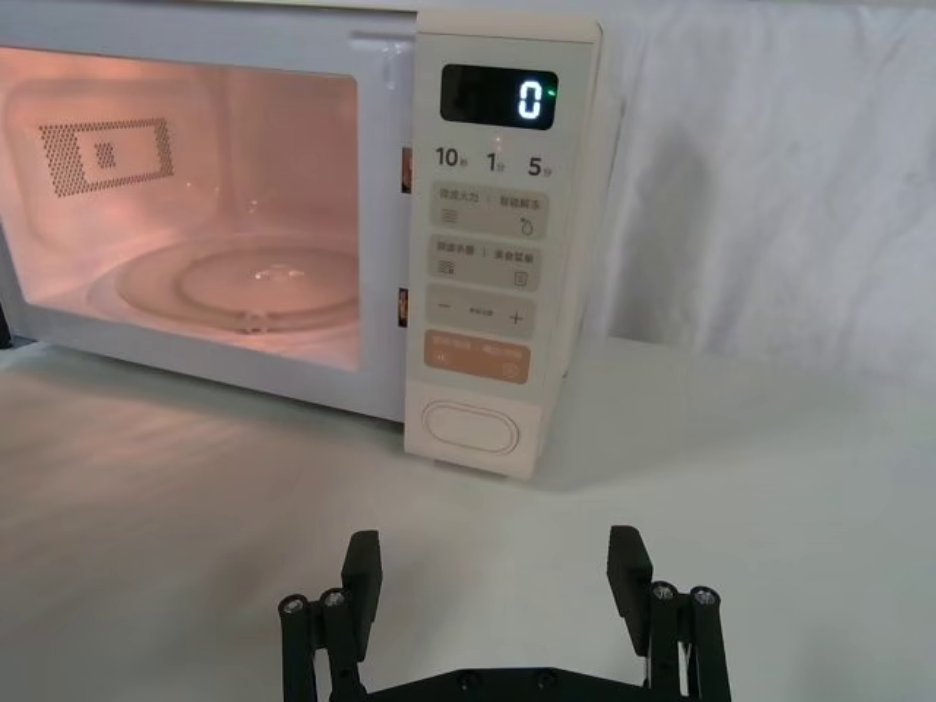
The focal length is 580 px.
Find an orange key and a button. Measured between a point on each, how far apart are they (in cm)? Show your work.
Orange key: pixel (477, 360), depth ≈ 31.5 cm
Button: pixel (471, 429), depth ≈ 33.6 cm
Offset in the image plane ≈ 4.0 cm
Depth offset = 33.6 − 31.5 = 2.1 cm
Distance = √(offset in the image plane² + depth offset²) = √(4.0² + 2.1²) = 4.5 cm
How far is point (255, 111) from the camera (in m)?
0.608
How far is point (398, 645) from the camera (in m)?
0.255
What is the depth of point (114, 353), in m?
0.430
